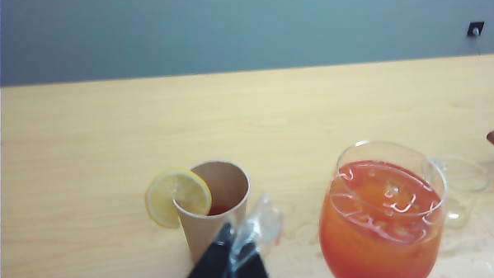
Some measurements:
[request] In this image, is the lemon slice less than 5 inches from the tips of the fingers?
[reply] no
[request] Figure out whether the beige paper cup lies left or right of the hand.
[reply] left
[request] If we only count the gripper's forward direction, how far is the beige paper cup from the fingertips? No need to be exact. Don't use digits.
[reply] nine inches
